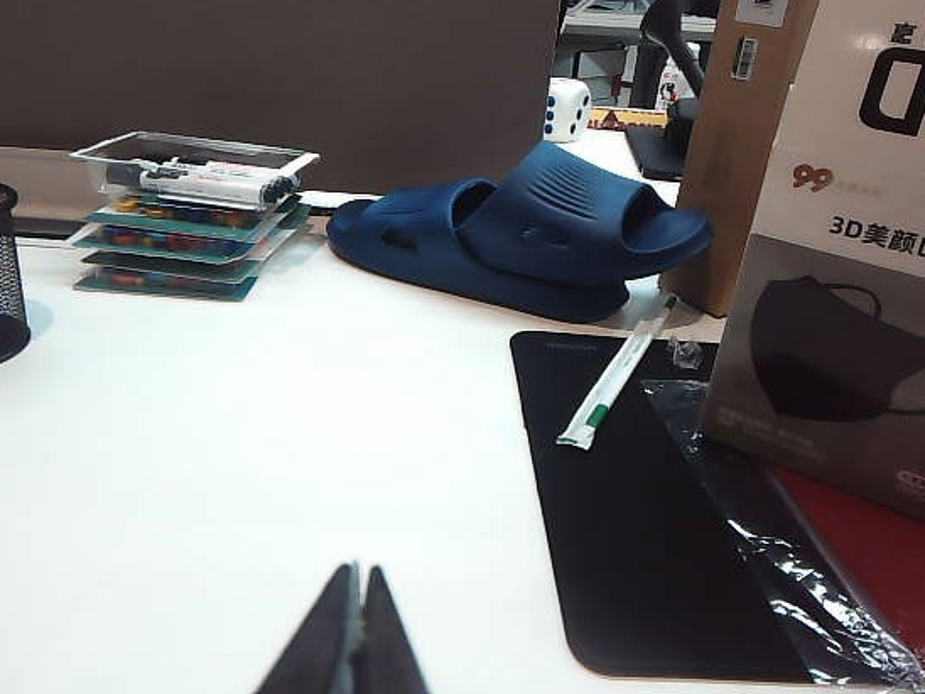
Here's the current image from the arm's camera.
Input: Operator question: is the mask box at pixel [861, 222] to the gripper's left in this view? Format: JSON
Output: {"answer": false}
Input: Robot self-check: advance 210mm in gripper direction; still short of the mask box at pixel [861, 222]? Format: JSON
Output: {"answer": true}
